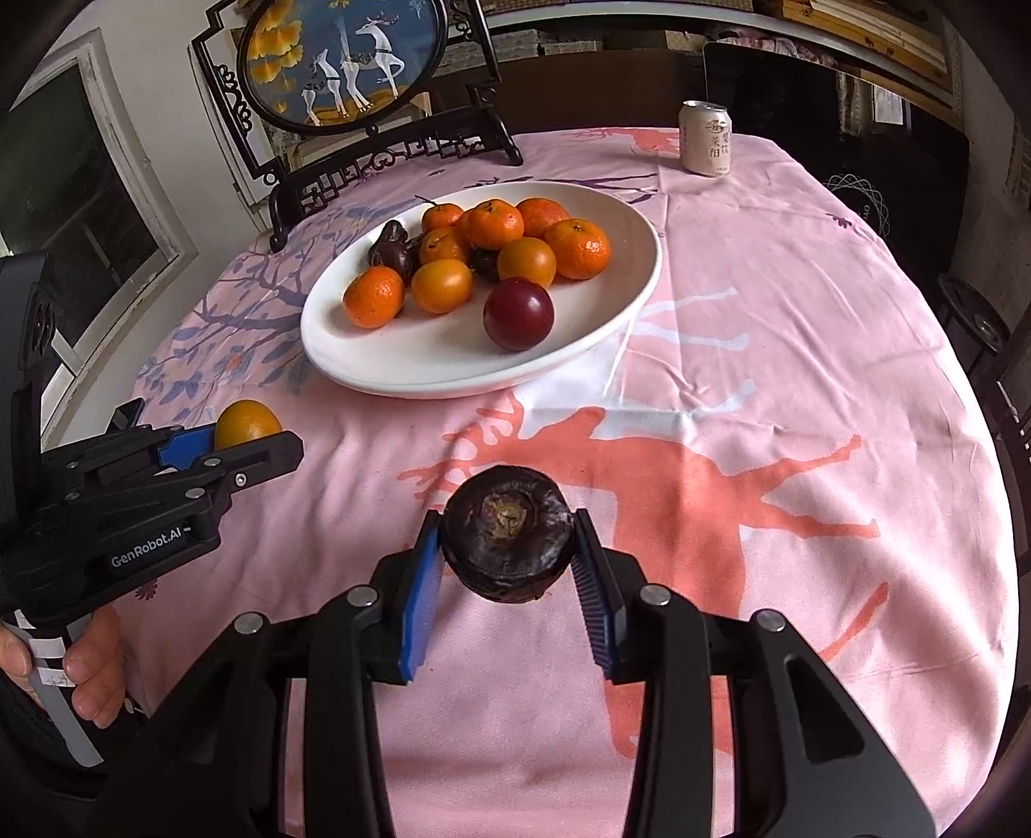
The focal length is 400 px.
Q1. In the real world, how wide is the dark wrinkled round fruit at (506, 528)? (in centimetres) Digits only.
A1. 3.7

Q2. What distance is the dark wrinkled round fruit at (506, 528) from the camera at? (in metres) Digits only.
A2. 0.106

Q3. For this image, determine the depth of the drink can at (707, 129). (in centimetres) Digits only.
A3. 30.9

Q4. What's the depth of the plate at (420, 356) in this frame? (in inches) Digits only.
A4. 9.3

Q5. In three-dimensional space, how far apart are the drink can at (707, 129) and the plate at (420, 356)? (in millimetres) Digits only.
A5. 399

